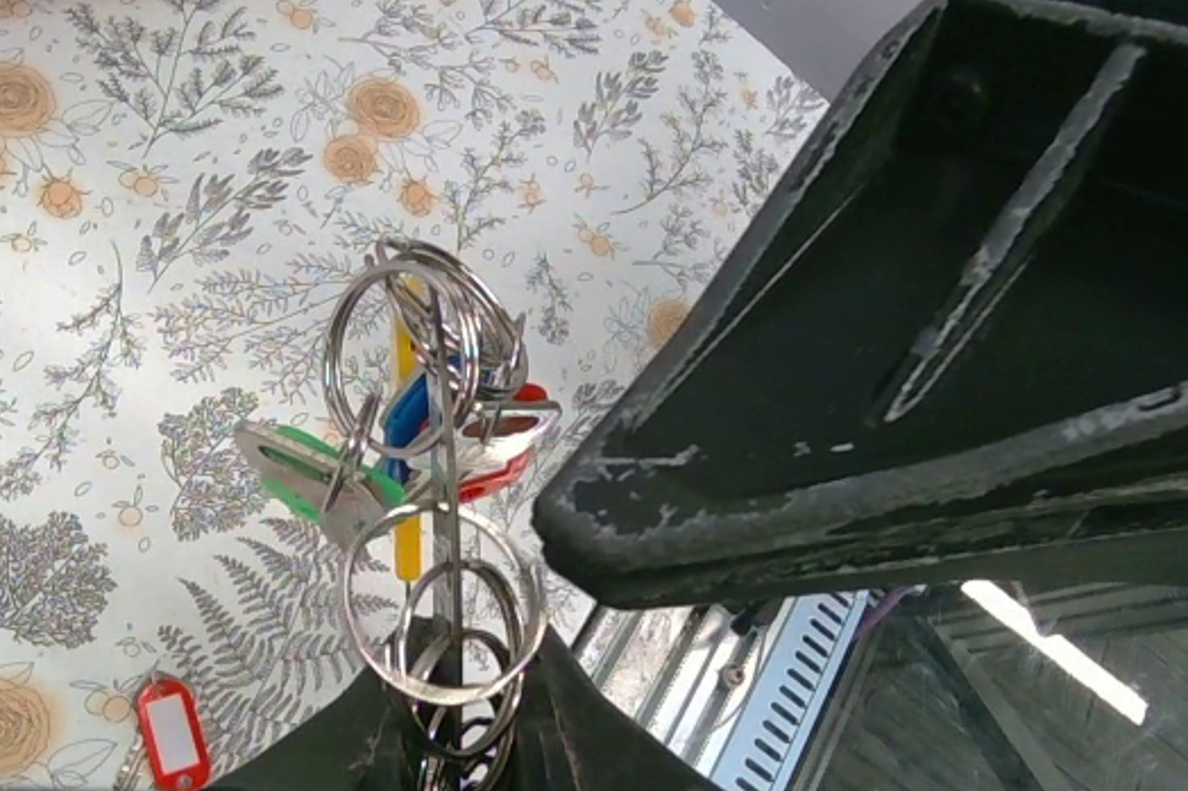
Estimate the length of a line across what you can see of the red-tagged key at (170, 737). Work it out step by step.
True size ≈ 2.2 cm
Endpoints: (145, 744), (200, 730)
Size in pixels = √((200 − 145)² + (744 − 730)²) = 57 px
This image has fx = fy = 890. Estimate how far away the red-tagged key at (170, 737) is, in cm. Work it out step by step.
Distance = focal length × true size / size in pixels = 890 × 2.2 / 57 = 34.4 cm
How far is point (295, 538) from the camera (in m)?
0.40
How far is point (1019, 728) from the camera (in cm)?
51.1
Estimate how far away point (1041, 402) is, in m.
0.09
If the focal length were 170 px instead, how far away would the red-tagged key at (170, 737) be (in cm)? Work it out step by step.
Distance = focal length × true size / size in pixels = 170 × 2.2 / 57 = 6.6 cm
